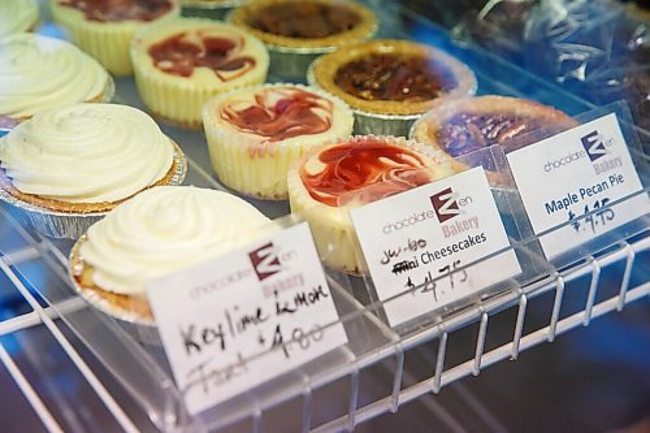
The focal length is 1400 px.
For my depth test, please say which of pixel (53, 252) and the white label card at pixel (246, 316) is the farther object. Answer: pixel (53, 252)
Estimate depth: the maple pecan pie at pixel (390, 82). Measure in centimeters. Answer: 85.3
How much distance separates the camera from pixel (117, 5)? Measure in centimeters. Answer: 91.8
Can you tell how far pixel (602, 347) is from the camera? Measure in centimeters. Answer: 82.8
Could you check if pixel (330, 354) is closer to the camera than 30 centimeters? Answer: no
